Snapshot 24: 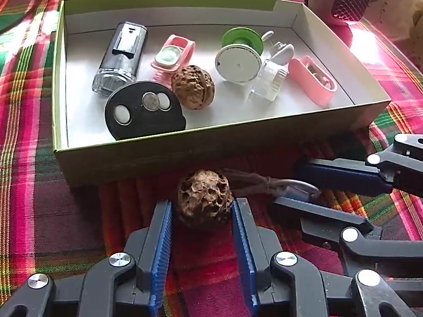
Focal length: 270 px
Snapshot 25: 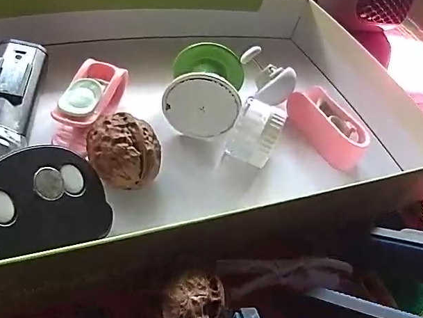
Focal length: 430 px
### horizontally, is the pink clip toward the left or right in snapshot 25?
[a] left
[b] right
[a]

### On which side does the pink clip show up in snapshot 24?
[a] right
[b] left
[a]

